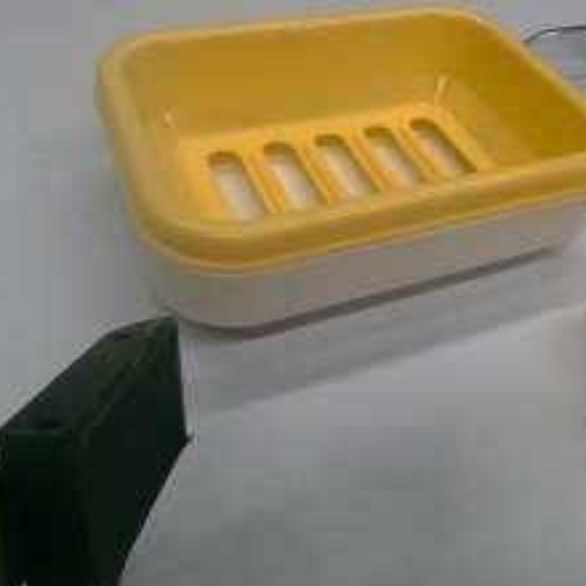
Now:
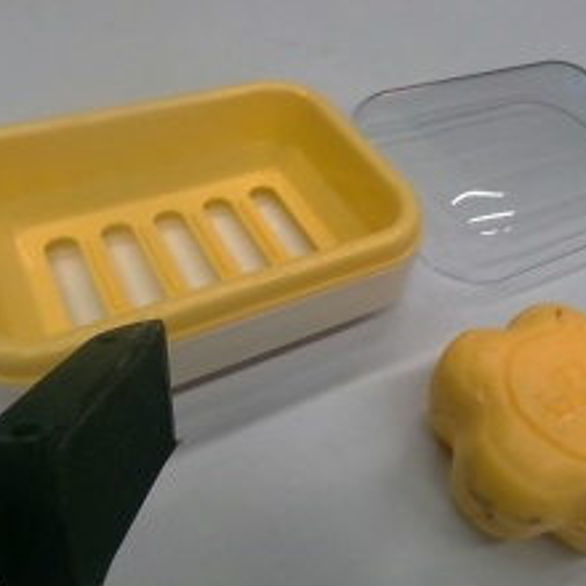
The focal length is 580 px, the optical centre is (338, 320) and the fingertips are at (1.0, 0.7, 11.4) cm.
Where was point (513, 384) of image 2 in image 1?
out of view
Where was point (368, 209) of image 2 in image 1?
[548, 137]
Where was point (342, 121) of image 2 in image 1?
[519, 46]
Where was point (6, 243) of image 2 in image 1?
[172, 151]
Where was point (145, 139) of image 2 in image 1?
[314, 56]
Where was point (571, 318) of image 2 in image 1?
out of view
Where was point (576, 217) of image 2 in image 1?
out of view
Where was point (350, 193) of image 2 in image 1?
[520, 123]
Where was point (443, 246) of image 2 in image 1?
out of view
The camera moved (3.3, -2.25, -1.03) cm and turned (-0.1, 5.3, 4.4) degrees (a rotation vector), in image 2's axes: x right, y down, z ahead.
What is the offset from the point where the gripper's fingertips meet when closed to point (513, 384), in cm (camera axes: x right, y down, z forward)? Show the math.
In image 1: out of view, so can't triangulate
Depth ≈ 13.7 cm
Right of the camera = (x - centre x) × depth / focal length = (513 - 338) × 13.7 / 580 = 4.1 cm
Down from the camera = (y - centre y) × depth / focal length = (384 - 320) × 13.7 / 580 = 1.5 cm
From the fingertips = (right, down, depth) - fingertips = (4.1, 1.5, 13.7) - (1.0, 0.7, 11.4) = (3.1, 0.8, 2.3) cm
Between the fingers? no
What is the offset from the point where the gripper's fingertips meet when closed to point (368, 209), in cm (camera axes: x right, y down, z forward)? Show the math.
In image 1: (548, 137)
Lens distortion: small
Corrected for the turn = (548, 137) rotated by (0.1, -5.3, -4.4) degrees = (475, 128)
Shift in x = 475 - 368 = 107 px
Pixels from centre = 475 - 338 = 137 px
Depth = (focal length × move right - pixels from centre × move ahead) / shift = (580 × 3.3 - 137 × (-1.03)) / 107 = (1914 - (-141.11)) / 107 = 2055.11 / 107 = 19.2 cm
Right of the camera = (x - centre x) × depth / focal length = (368 - 338) × 19.2 / 580 = 1.0 cm
Down from the camera = (y - centre y) × depth / focal length = (209 - 320) × 19.2 / 580 = -3.7 cm
From the fingertips = (right, down, depth) - fingertips = (1.0, -3.7, 19.2) - (1.0, 0.7, 11.4) = (0.0, -4.4, 7.8) cm
Between the fingers? no
